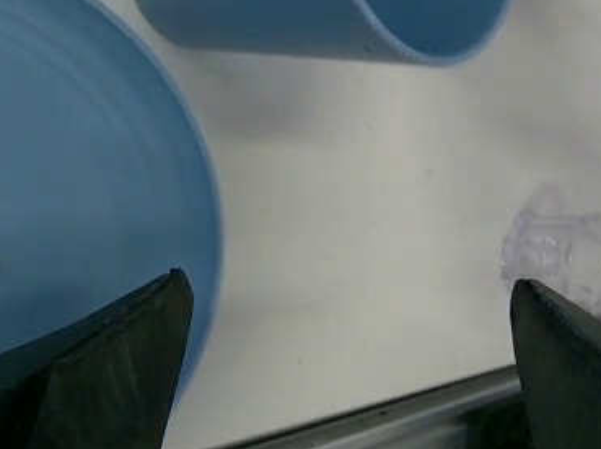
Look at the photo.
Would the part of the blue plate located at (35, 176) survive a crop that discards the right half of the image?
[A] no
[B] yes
B
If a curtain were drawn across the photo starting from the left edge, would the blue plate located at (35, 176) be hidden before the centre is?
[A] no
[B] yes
B
